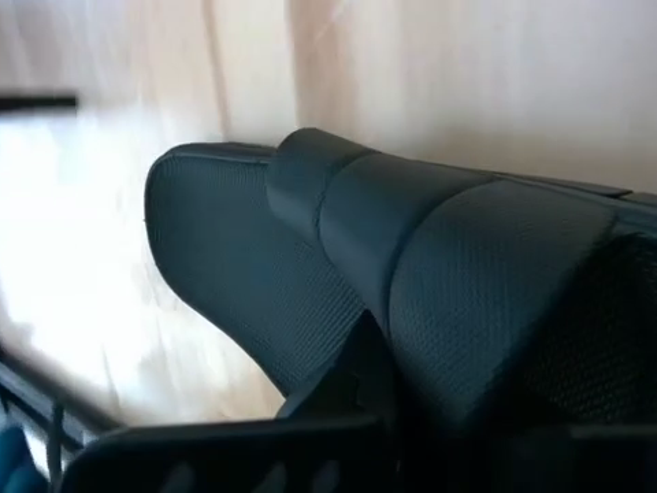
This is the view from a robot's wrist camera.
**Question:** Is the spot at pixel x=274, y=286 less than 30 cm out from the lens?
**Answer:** yep

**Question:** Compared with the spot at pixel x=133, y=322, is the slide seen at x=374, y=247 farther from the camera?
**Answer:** nope

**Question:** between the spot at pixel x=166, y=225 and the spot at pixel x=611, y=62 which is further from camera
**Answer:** spot at pixel x=166, y=225

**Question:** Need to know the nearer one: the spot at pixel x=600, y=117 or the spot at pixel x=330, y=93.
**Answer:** spot at pixel x=600, y=117

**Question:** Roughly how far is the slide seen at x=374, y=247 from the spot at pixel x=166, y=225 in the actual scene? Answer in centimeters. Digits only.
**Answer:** 13.0

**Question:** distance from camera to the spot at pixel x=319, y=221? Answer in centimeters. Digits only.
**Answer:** 11.5

